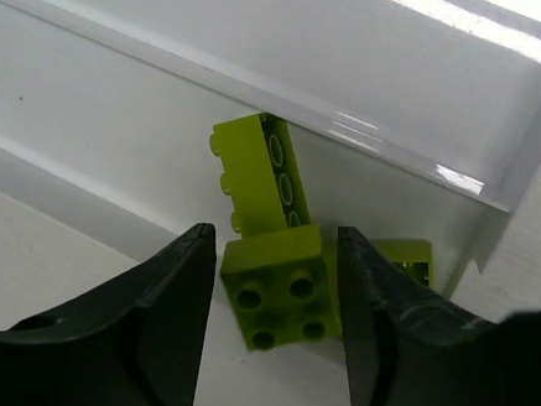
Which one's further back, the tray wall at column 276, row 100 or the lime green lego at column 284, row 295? The tray wall.
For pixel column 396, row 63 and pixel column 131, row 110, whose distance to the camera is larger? Pixel column 131, row 110.
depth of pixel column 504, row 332 Approx. 3.9 cm.
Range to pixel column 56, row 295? Approx. 27.3 cm.
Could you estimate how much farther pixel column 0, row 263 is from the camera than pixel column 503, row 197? Approx. 9.6 cm.
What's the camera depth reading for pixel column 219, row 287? Approx. 23.8 cm.
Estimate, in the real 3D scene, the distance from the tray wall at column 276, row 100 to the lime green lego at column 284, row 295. Approx. 8.6 cm.
